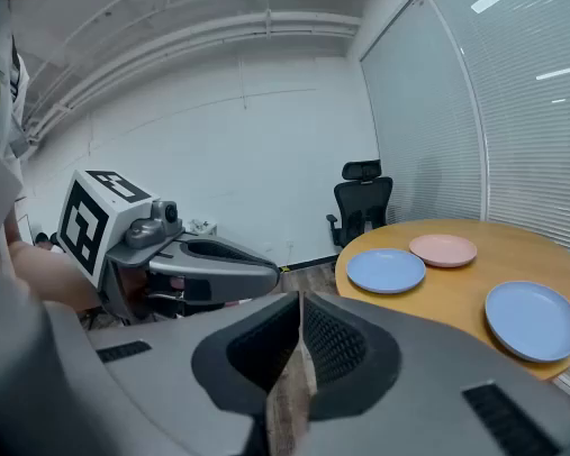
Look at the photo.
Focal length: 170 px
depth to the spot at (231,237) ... 6.7 ft.
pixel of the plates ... (386,268)
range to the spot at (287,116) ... 5.6 ft.
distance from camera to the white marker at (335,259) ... No white marker in this image.
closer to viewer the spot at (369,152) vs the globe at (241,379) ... No globe in view.
